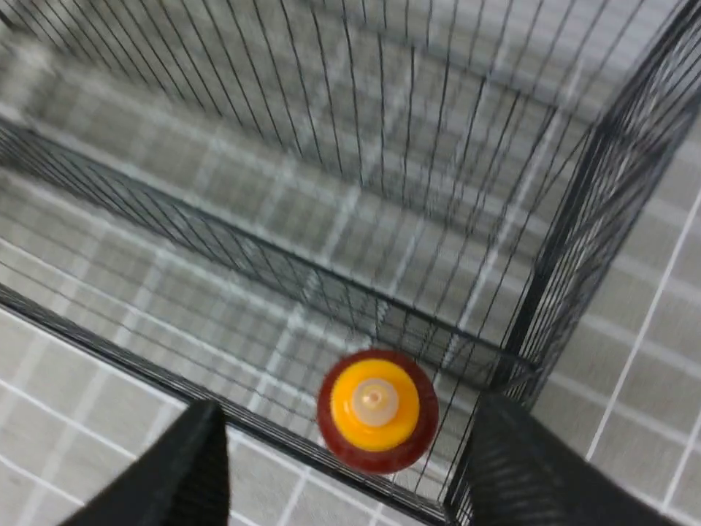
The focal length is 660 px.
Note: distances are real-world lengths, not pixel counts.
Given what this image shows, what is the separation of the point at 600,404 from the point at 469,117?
19.1 cm

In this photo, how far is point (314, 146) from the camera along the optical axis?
0.423 meters

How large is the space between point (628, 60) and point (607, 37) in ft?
0.074

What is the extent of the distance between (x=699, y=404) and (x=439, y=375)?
14.9cm

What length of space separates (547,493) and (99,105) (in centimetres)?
41.7

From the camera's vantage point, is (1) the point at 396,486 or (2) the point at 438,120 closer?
(1) the point at 396,486

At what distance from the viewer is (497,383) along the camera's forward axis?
0.354 m

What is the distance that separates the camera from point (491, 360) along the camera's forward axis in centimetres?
36.0

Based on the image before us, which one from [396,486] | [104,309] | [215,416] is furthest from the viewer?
[104,309]

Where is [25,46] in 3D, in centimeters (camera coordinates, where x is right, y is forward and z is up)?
(-21.7, 43.9, 14.5)

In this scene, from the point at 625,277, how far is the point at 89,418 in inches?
13.21

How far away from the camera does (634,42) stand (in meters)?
0.411

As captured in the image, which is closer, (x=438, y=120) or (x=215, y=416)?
(x=215, y=416)

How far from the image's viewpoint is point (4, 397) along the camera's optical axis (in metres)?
0.402

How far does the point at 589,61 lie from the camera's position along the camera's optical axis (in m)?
0.422

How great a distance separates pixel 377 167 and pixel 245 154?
85mm

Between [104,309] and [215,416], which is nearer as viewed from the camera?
[215,416]

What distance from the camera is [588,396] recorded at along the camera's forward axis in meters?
0.394

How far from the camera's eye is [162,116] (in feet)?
1.404

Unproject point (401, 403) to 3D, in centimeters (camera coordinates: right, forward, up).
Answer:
(1.8, 23.1, -4.9)

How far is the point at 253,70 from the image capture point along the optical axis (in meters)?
0.431

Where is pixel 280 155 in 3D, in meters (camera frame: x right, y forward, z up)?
(-0.045, 0.422, 0.068)

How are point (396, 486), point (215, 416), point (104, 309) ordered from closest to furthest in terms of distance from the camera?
point (215, 416) → point (396, 486) → point (104, 309)
